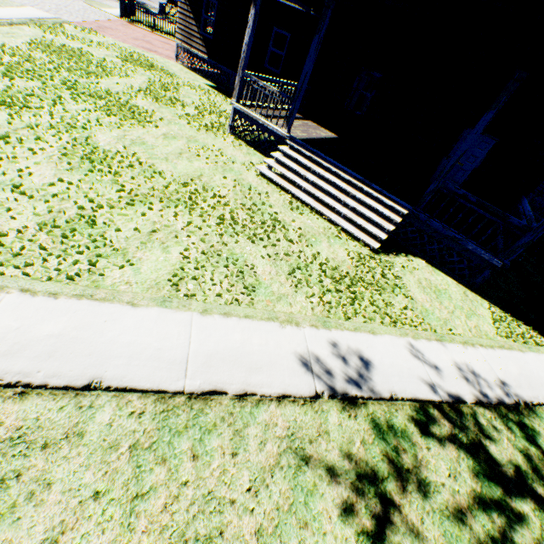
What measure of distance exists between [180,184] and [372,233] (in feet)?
17.1

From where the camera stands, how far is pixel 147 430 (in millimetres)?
2797

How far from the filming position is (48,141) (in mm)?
6188

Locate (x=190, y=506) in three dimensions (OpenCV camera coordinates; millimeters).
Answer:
(-744, 2146, 2492)

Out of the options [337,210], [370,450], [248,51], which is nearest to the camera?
[370,450]

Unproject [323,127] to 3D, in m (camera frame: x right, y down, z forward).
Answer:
(2.36, -6.61, 12.48)

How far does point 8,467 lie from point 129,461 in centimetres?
93

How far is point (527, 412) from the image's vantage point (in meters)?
4.79

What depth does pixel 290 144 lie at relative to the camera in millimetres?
9133

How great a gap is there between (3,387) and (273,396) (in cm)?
282

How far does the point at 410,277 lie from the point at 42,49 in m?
15.5

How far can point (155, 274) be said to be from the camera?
4.42 meters

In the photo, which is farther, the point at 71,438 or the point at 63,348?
the point at 63,348

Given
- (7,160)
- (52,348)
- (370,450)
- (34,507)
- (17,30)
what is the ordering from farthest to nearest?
(17,30)
(7,160)
(370,450)
(52,348)
(34,507)

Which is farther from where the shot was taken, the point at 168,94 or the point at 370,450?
the point at 168,94

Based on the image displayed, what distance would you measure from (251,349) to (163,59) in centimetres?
2025

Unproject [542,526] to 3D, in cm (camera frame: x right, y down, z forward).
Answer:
(340, 320, 342)

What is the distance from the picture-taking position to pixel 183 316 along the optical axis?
12.8 ft

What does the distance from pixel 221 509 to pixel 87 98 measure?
36.9ft

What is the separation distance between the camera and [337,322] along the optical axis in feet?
15.9

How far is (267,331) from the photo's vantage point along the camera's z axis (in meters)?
4.21

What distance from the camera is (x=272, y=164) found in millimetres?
8711

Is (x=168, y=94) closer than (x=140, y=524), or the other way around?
(x=140, y=524)
